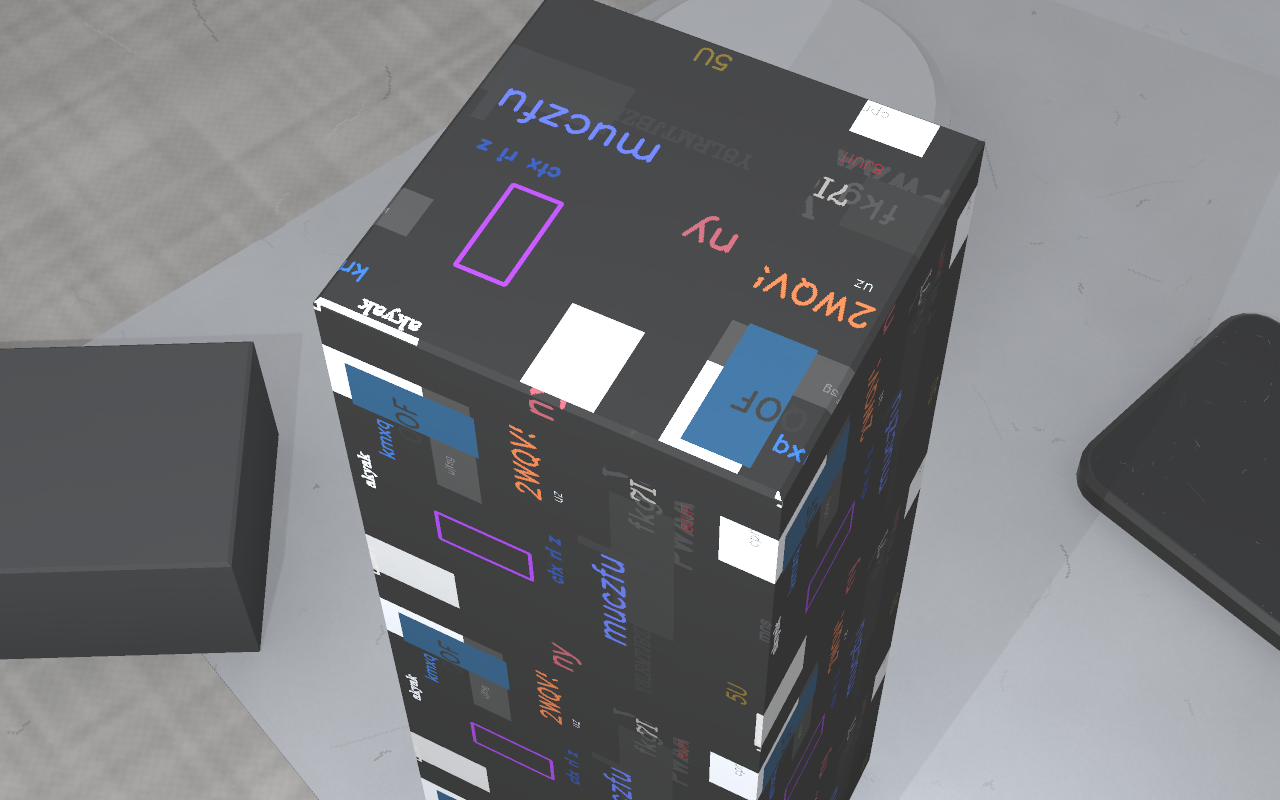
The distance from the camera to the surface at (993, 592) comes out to 0.464 m.
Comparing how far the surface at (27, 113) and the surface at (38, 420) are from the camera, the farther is the surface at (27, 113).
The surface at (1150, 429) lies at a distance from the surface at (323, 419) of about 0.193 m.
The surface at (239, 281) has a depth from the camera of 0.517 m.
